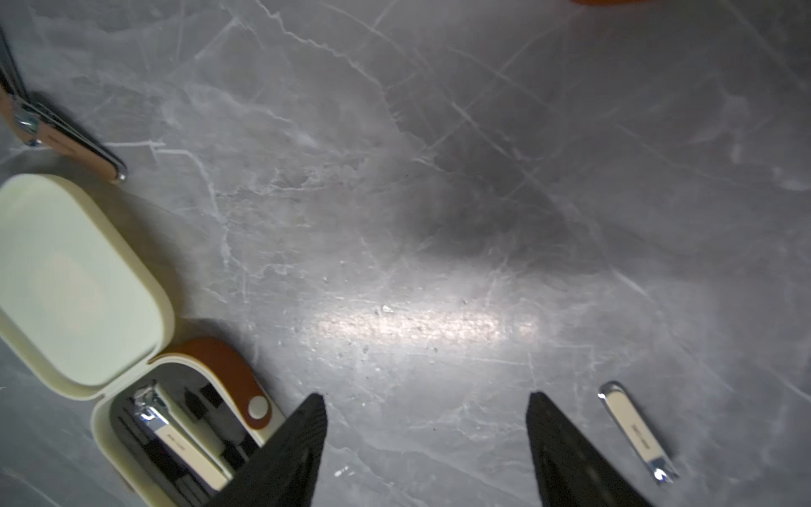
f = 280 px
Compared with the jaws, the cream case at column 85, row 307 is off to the left.
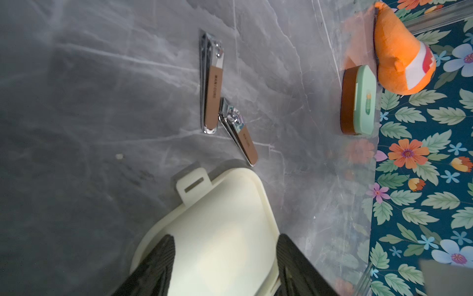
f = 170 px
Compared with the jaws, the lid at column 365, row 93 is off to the right.
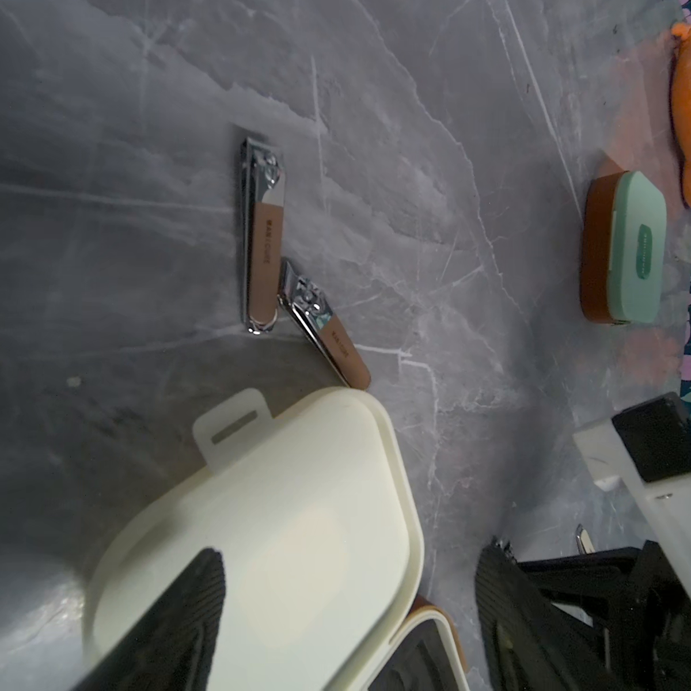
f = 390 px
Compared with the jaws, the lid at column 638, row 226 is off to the right.
